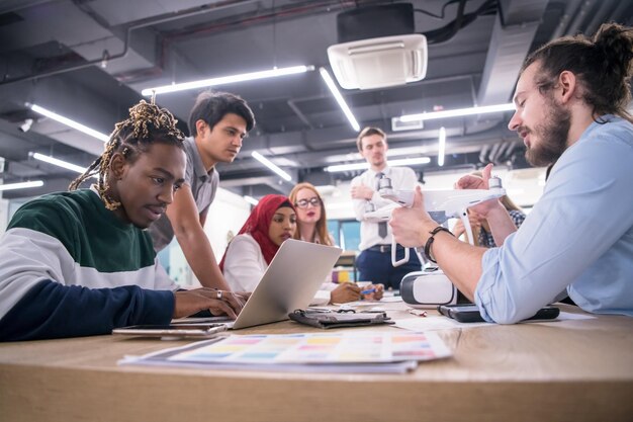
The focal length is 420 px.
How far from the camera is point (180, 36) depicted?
213 inches

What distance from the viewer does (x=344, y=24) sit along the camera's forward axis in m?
3.74

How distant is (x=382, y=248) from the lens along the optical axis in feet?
10.6

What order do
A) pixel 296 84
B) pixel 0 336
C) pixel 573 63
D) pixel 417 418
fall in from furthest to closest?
1. pixel 296 84
2. pixel 573 63
3. pixel 0 336
4. pixel 417 418

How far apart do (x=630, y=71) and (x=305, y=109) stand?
709cm

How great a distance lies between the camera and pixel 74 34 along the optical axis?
174 inches

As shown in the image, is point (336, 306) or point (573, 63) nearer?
point (573, 63)

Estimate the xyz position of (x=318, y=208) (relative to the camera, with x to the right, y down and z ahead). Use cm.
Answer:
(1, -2, 328)

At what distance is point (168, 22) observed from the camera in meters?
5.32

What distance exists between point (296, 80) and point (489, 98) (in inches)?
115

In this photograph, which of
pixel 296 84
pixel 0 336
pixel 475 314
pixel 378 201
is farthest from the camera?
pixel 296 84

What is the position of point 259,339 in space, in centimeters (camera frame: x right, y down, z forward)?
(-9, 20, 65)

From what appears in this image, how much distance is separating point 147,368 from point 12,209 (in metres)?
11.2

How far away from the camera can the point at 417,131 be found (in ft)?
24.3

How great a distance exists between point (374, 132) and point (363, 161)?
18.5 ft

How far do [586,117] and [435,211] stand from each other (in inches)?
18.2

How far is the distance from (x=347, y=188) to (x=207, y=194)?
9407mm

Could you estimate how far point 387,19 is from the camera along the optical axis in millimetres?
3662

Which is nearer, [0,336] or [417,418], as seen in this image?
[417,418]

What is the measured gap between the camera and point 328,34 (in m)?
5.62

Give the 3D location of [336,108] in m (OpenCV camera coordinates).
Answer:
(0.37, -1.92, 7.95)

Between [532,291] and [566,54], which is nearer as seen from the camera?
[532,291]

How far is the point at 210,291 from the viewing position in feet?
3.59
